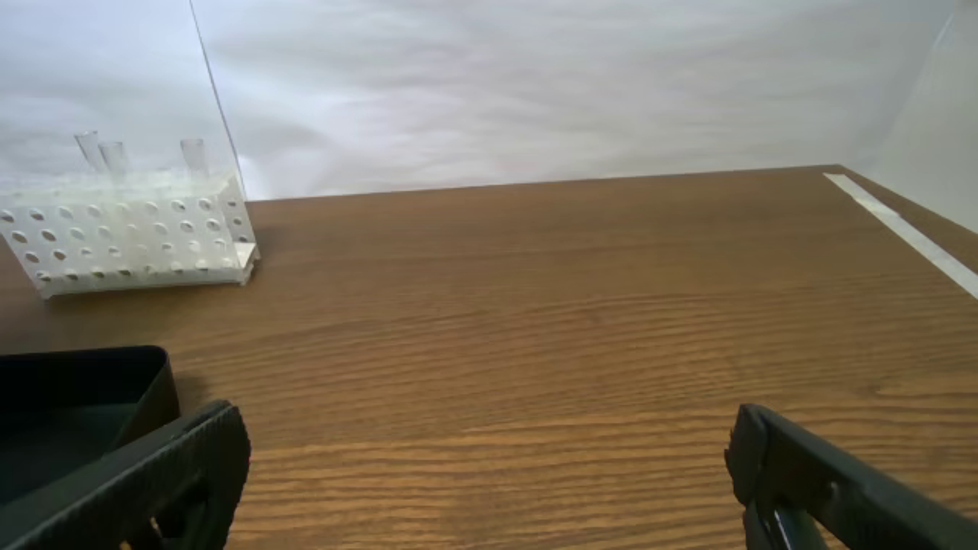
required lateral move for the white rack at (136, 231): Left.
forward gripper travel left to the white rack at (136, 231): 28.6 cm.
